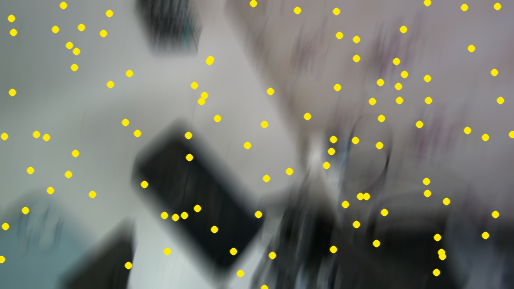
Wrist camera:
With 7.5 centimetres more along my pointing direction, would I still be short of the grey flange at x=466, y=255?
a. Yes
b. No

b. No

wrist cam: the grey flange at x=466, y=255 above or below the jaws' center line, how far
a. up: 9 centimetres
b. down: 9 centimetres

b. down: 9 centimetres

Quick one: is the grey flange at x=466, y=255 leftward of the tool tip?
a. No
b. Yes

a. No

